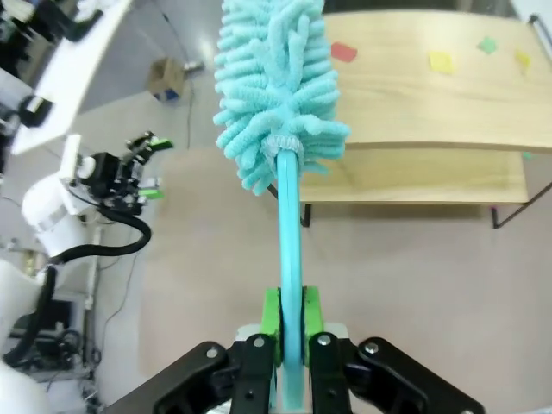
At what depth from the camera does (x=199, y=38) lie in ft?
7.317

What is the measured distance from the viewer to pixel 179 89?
6.859 feet

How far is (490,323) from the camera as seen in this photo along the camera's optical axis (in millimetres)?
469

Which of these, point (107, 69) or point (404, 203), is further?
point (107, 69)

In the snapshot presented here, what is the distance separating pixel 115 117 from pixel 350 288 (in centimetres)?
248.0

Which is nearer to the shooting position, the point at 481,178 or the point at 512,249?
the point at 481,178

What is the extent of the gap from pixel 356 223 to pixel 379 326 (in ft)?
0.678

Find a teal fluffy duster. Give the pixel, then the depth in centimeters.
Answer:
[276,95], 13.7 centimeters

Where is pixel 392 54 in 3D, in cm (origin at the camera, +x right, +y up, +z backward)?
(13.2, 17.9, -29.9)

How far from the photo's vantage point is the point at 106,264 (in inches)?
73.99

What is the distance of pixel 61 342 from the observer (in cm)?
151.1

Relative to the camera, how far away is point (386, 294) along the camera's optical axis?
55.2 cm

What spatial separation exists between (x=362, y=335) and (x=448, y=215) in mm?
289

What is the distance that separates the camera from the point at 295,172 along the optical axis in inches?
5.37

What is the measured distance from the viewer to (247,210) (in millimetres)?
686

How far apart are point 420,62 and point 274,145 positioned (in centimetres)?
25.8

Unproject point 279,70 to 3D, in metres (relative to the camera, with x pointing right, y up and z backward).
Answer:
(0.002, 0.069, -0.137)

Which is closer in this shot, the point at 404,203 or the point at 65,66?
the point at 404,203
